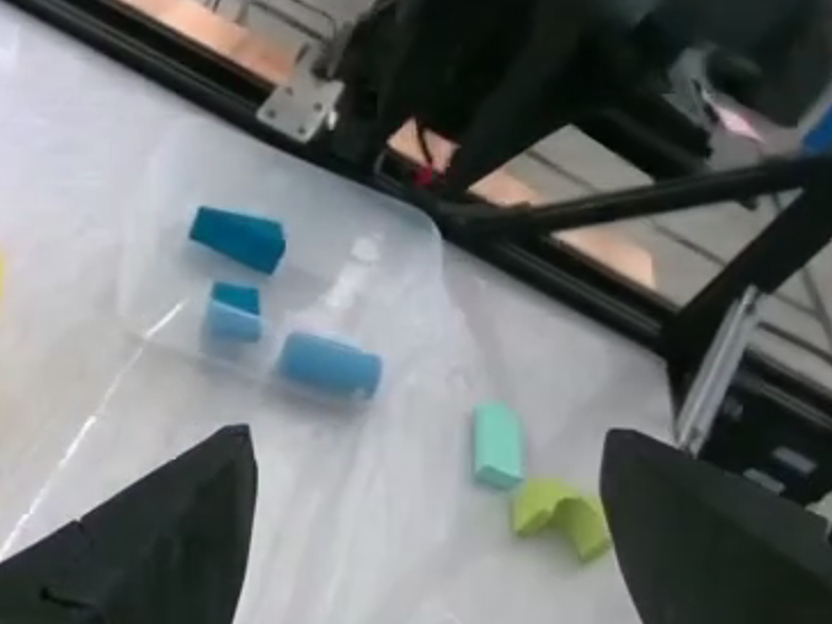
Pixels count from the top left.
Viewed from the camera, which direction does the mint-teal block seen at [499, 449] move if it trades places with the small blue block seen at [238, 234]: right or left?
left
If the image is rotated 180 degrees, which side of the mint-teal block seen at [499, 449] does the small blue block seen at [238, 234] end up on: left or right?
right
